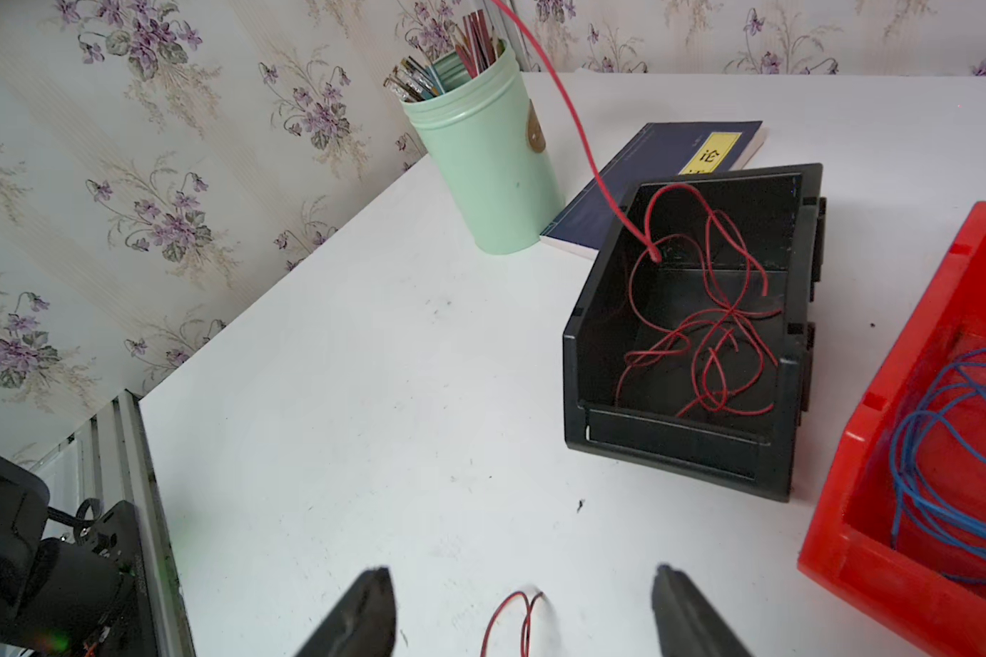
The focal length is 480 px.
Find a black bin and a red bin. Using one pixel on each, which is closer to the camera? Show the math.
Black bin: pixel (677, 440), depth ~ 25.6 cm
Red bin: pixel (934, 608), depth ~ 17.8 cm
Compare the depths: 17.8 < 25.6
Answer: red bin
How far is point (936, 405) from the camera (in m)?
0.247
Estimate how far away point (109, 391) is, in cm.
61.0
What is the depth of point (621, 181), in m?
0.476
